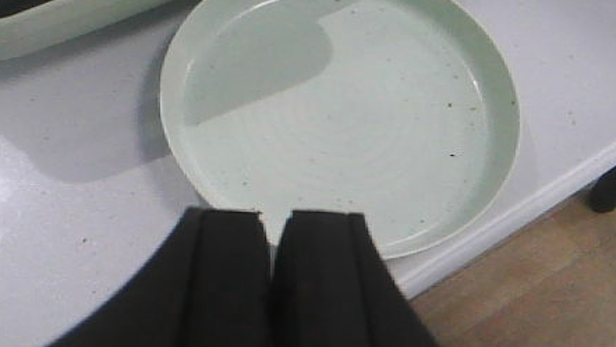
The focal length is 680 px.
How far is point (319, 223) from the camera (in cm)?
10.9
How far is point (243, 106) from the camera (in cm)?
35.9
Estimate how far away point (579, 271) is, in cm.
114.8
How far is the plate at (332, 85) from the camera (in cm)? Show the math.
True span ≈ 18.3 cm
Edge pixels: (160, 83), (518, 127)
Span in the image = sqrt((518 - 160)^2 + (127 - 83)^2) = 361 px
Distance = focal length * true span / span in the image = 680 * 18.3 / 361 = 34.5 cm
